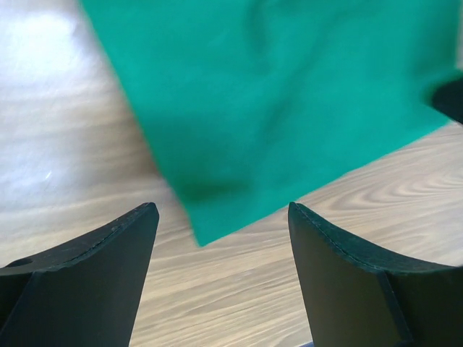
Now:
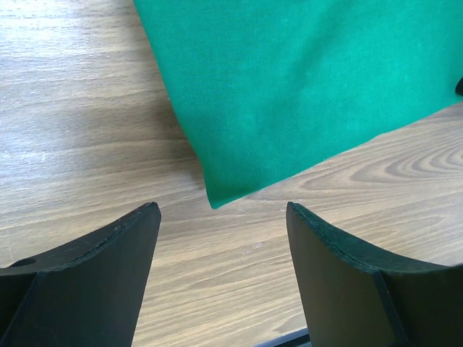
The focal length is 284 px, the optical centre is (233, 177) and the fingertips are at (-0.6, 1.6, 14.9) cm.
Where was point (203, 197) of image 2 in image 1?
[192, 235]
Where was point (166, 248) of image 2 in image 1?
[162, 281]
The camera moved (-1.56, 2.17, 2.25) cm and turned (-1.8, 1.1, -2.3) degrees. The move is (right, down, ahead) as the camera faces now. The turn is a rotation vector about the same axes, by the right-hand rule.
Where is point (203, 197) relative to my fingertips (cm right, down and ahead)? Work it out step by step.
Match in image 1: (192, 235)
Lens distortion: small
Without the rotation = (192, 235) rotated by (1.8, -1.1, 2.3) degrees = (185, 224)
Shift in y = 224 − 197 = 27 px
Pixels from centre = 224 − 177 = 47 px
Depth = (focal length × move down − pixels from centre × move ahead) ÷ shift = (284 × 2.17 − 47 × 2.25) ÷ 27 = (616.28 − 105.75) ÷ 27 = 510.53 ÷ 27 = 18.9 cm
Right of the camera = (x − centre x) × depth ÷ focal length = (203 − 233) × 18.9 ÷ 284 = -2.0 cm
Down from the camera = (y − centre y) × depth ÷ focal length = (197 − 177) × 18.9 ÷ 284 = 1.3 cm
From the fingertips = (right, down, depth) − fingertips = (-2.0, 1.3, 18.9) − (-0.6, 1.6, 14.9) = (-1.4, -0.3, 4.0) cm
Would closing now pinch that exact spot? no
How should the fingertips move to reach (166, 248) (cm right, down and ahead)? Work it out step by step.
Match in image 1: (162, 281)
Lens distortion: small
Without the rotation = (162, 281) rotated by (1.8, -1.1, 2.3) degrees = (153, 268)
Shift in y = 268 − 248 = 20 px
Pixels from centre = 268 − 177 = 91 px
Depth = (focal length × move down − pixels from centre × move ahead) ÷ shift = (284 × 2.17 − 91 × 2.25) ÷ 20 = (616.28 − 204.75) ÷ 20 = 411.53 ÷ 20 = 20.6 cm
Right of the camera = (x − centre x) × depth ÷ focal length = (166 − 233) × 20.6 ÷ 284 = -4.9 cm
Down from the camera = (y − centre y) × depth ÷ focal length = (248 − 177) × 20.6 ÷ 284 = 5.2 cm
From the fingertips = (right, down, depth) − fingertips = (-4.9, 5.2, 20.6) − (-0.6, 1.6, 14.9) = (-4.3, 3.6, 5.7) cm
Would closing now pinch that exact spot? no
